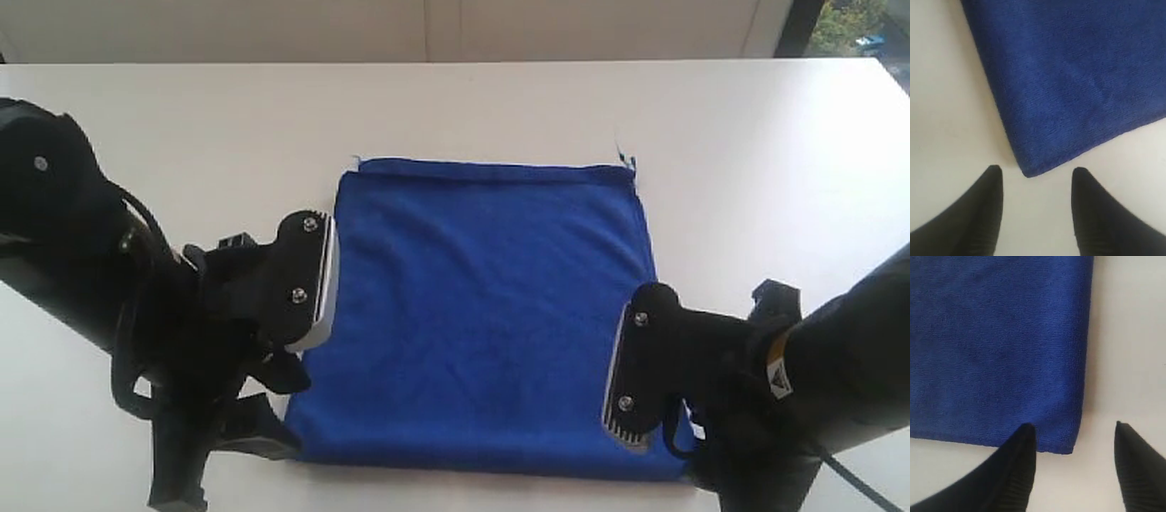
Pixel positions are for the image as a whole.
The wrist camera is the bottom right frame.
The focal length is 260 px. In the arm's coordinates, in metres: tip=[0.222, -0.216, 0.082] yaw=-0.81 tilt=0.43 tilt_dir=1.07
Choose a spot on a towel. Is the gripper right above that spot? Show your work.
Towel: pixel (993, 341)
Going straight down, the gripper lands at: (1086, 422)
Gap right in the image: about -0.065 m
Gap up in the image: about 0.056 m
Image right, in the arm's axes = (cos(yaw), sin(yaw)) = (cos(-0.81), sin(-0.81)) = (0.689, -0.724)
Image up, in the arm's axes = (-sin(yaw), cos(yaw)) = (0.724, 0.689)
Move = gap right * image right + gap up * image up = -0.065 * (0.689, -0.724) + 0.056 * (0.724, 0.689) = (-0.004, 0.086) m
Target = tip + move = (0.222, -0.216) + (-0.004, 0.086) = (0.218, -0.130) m
Length of the move = sqrt((-0.004)^2 + 0.086^2) = 0.086 m
Lined up (within 0.02 m)? 0.086 >= 0.02, so no
